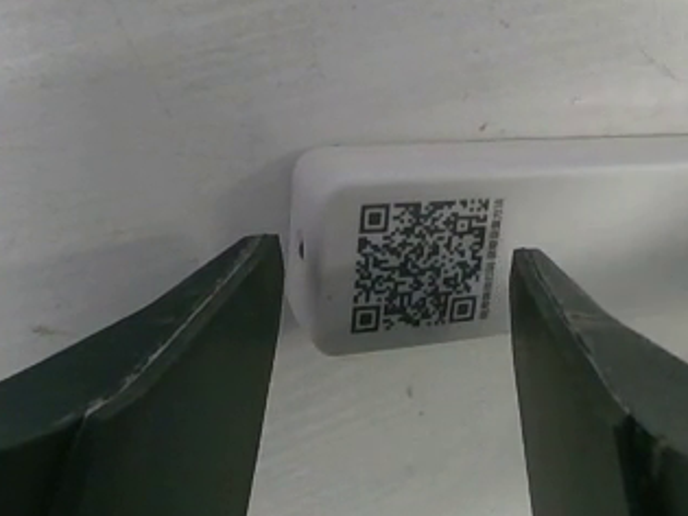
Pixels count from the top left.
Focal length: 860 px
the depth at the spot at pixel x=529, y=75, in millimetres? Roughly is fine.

Around 173 mm.

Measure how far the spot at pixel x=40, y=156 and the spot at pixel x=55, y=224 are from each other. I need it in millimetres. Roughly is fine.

Around 13 mm.

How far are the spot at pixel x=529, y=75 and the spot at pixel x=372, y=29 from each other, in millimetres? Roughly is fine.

Around 36 mm.

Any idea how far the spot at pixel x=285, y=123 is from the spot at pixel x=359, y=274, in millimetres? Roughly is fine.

Around 32 mm.

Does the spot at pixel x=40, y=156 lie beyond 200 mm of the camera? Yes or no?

No.

